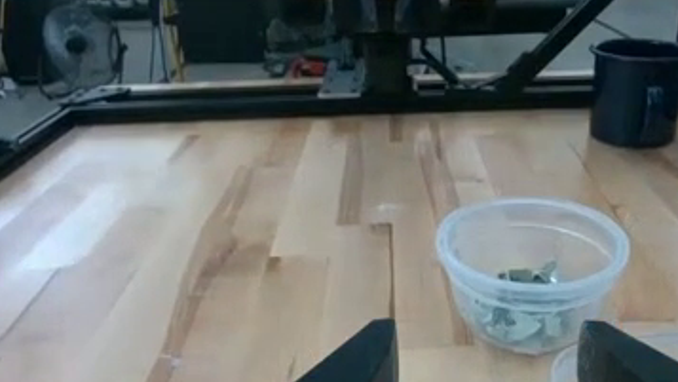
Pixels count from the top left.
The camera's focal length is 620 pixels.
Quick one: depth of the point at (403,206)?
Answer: Close to 50.4 centimeters.
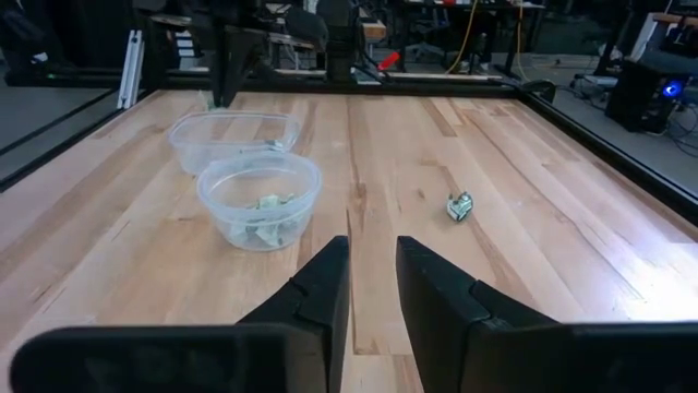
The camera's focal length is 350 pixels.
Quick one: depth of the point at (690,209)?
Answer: Close to 37.3 centimeters.
